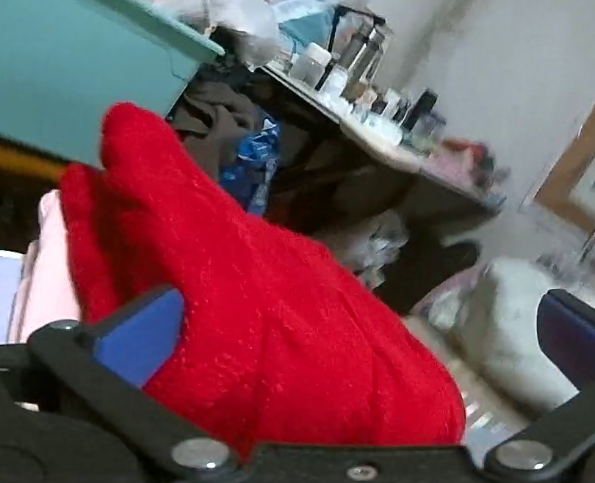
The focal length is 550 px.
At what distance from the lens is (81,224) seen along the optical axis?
0.241 m

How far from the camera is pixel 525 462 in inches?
2.34

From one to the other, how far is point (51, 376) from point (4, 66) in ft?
2.522

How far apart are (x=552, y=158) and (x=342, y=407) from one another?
184.5 centimetres

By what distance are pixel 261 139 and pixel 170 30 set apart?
0.362 meters

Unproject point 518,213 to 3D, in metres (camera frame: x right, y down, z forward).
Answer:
(0.781, -0.088, 1.825)

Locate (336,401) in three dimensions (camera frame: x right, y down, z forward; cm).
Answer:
(1.3, 5.8, 19.2)

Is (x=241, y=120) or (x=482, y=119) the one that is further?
(x=482, y=119)

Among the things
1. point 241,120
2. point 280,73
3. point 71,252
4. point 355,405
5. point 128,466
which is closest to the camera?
point 128,466

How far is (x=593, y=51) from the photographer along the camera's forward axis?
1.698 metres

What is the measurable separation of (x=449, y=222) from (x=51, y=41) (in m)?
1.544

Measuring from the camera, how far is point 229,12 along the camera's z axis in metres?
1.042

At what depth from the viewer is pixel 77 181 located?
0.266 m

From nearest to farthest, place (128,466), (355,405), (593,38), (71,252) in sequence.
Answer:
(128,466), (355,405), (71,252), (593,38)

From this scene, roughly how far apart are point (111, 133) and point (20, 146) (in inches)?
25.43

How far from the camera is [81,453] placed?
0.062 m

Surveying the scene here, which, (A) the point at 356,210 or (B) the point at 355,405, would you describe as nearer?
(B) the point at 355,405

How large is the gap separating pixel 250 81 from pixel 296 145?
0.889 ft

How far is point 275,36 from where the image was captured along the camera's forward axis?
1.170 metres

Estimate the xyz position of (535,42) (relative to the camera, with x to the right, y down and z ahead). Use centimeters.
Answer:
(89.5, -74.2, 183.2)

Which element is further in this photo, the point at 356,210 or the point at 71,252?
the point at 356,210

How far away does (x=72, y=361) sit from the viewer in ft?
0.275

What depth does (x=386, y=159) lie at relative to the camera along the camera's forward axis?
3.692 ft
